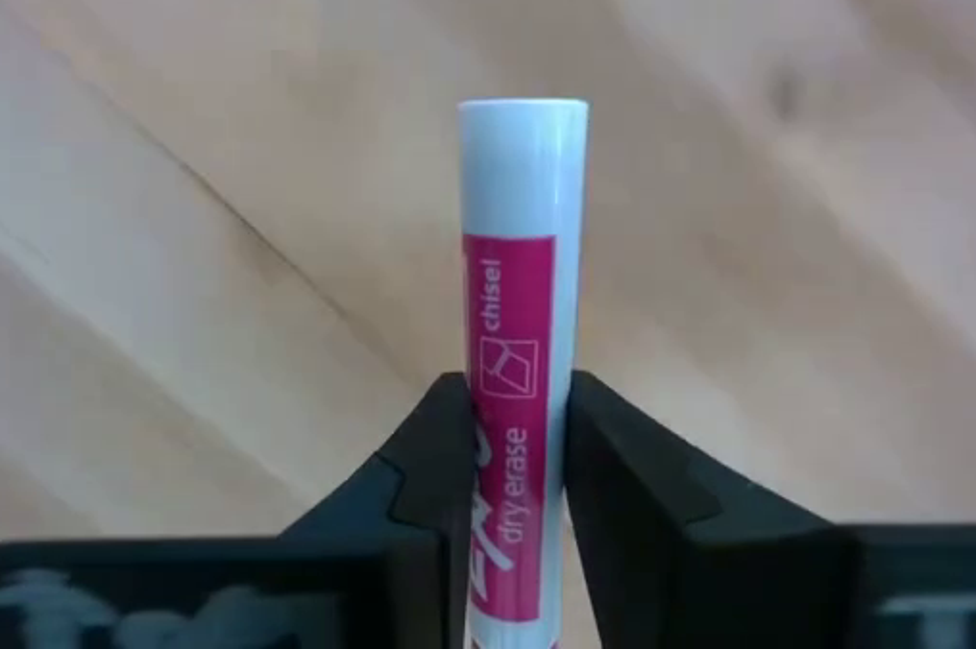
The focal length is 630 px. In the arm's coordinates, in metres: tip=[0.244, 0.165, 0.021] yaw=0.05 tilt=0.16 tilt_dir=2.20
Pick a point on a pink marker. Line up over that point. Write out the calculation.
Pink marker: pixel (517, 342)
Going straight down, the gripper lands at: (528, 404)
Error right in the picture: about -0.002 m
Error up in the picture: about 0.017 m
Picture right, in the arm's axes = (cos(yaw), sin(yaw)) = (cos(0.05), sin(0.05)) = (0.999, 0.050)
Picture up, in the arm's axes = (-sin(yaw), cos(yaw)) = (-0.050, 0.999)
Move = error right * picture right + error up * picture up = -0.002 * (0.999, 0.050) + 0.017 * (-0.050, 0.999) = (-0.003, 0.017) m
Goal = tip + move = (0.244, 0.165) + (-0.003, 0.017) = (0.241, 0.182) m
Length of the move = sqrt((-0.003)^2 + 0.017^2) = 0.017 m
Lined up to begin with (within 0.02 m)? 0.017 < 0.02, so yes
